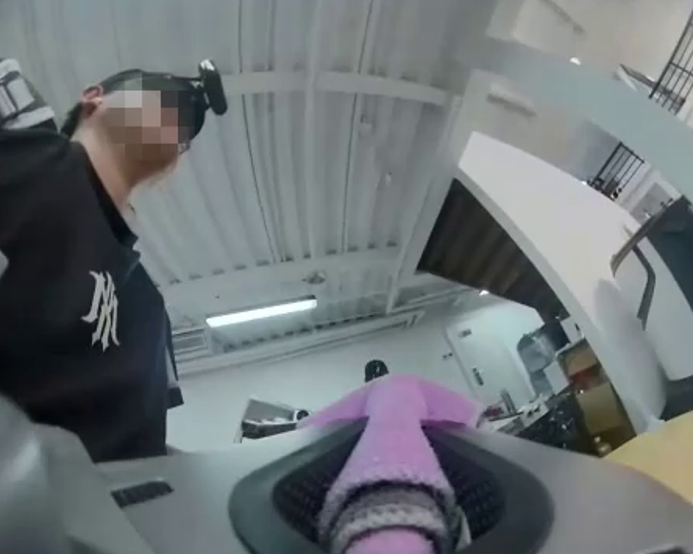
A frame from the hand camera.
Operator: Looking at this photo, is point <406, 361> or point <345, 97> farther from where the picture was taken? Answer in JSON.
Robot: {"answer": "point <406, 361>"}
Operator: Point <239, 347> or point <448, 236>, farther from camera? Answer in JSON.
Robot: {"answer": "point <239, 347>"}
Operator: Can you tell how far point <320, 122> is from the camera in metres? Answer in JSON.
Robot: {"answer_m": 1.50}
